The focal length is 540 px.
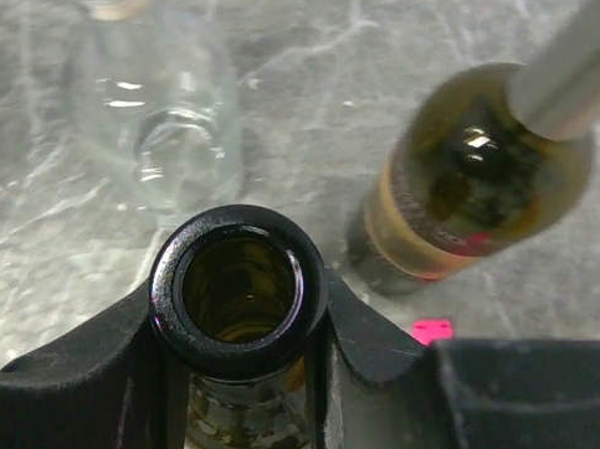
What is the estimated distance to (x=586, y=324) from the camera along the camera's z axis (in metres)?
0.39

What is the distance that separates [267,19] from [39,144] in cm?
20.9

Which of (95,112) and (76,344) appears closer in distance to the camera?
(76,344)

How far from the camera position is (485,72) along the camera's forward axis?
20.7 cm

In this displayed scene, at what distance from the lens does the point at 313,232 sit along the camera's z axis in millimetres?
397

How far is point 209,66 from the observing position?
0.854ft

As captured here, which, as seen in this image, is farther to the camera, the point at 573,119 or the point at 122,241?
the point at 122,241

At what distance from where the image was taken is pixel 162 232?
1.268 ft

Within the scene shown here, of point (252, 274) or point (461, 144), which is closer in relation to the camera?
point (252, 274)

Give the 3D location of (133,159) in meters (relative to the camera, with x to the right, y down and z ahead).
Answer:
(-0.087, -0.034, 0.276)

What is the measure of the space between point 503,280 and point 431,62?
0.601ft

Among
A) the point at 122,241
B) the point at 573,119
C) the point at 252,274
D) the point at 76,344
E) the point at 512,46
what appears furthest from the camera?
the point at 512,46

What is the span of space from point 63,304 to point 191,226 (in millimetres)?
308

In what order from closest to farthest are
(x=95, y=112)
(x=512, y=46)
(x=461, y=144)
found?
1. (x=461, y=144)
2. (x=95, y=112)
3. (x=512, y=46)

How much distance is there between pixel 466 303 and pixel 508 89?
0.765 ft

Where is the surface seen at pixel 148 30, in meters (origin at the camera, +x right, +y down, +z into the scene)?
(-0.063, -0.080, 0.216)

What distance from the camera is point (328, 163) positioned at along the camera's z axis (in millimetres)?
411

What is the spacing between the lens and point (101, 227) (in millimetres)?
385

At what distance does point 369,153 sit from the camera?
0.42 meters

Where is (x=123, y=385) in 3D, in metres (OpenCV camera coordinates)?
(-0.025, 0.023, 0.076)

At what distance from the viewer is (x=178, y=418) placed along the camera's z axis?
0.390 ft

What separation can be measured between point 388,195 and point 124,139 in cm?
13.4

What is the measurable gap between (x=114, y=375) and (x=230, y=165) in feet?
0.98
